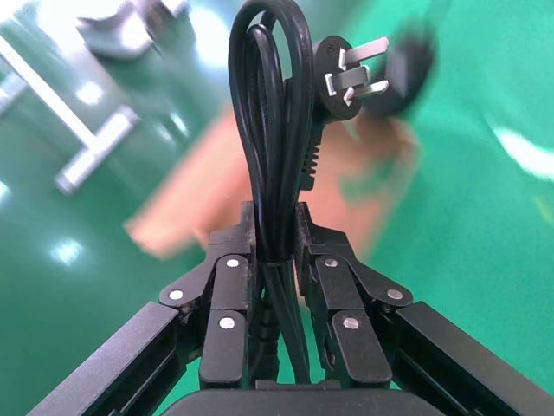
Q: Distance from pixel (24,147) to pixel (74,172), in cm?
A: 15
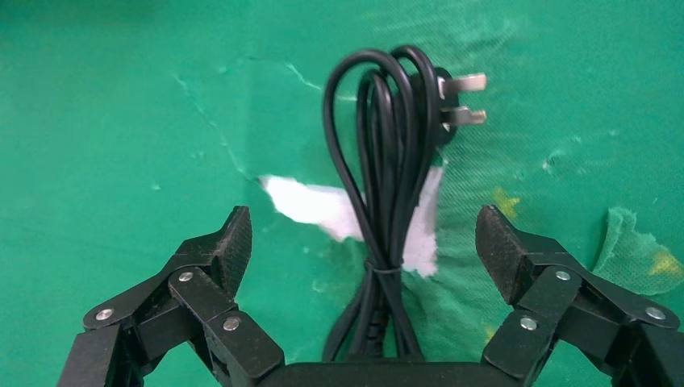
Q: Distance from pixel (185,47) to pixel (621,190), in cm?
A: 33
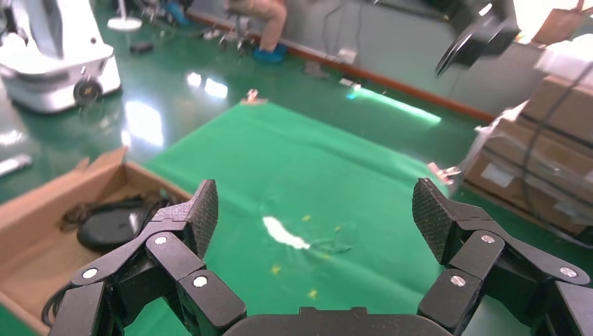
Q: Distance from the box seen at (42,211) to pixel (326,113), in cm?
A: 235
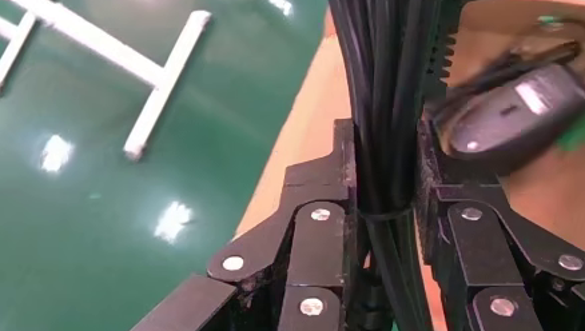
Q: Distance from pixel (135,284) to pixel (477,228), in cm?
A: 52
